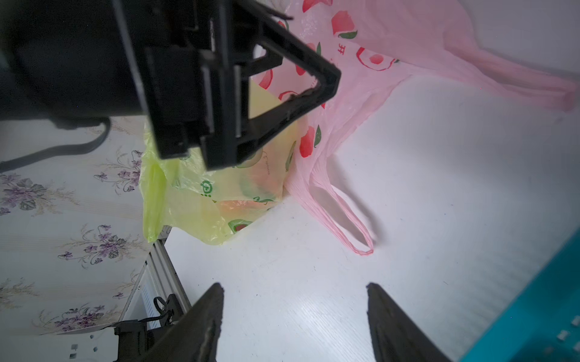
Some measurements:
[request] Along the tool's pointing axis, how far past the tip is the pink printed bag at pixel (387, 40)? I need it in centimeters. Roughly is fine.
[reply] 31 centimeters.
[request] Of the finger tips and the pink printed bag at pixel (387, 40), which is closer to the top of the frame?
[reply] The pink printed bag at pixel (387, 40).
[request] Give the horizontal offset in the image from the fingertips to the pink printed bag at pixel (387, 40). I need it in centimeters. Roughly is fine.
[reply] Right 15 centimeters.
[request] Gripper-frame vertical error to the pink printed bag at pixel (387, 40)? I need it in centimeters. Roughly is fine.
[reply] Up 13 centimeters.
